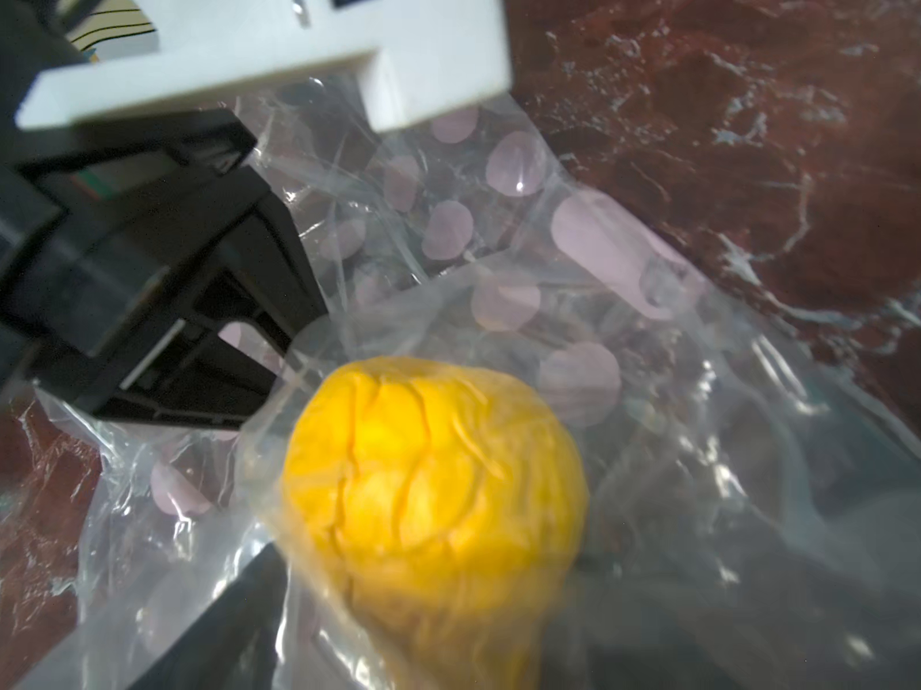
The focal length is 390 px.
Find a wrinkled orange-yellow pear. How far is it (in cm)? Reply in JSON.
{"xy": [436, 490], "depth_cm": 7.4}
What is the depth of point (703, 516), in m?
0.101
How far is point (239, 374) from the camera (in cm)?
13.0
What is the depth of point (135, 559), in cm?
16.3
